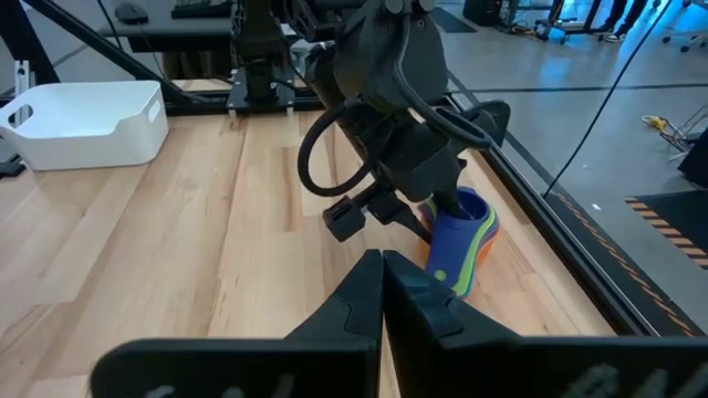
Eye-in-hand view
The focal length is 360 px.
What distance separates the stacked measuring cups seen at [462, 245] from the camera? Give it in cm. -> The stacked measuring cups seen at [462, 245] sits about 33.5 centimetres away.
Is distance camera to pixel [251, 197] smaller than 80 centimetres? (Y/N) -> Y
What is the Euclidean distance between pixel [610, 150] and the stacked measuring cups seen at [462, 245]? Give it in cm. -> Around 247.8 centimetres, point to point.
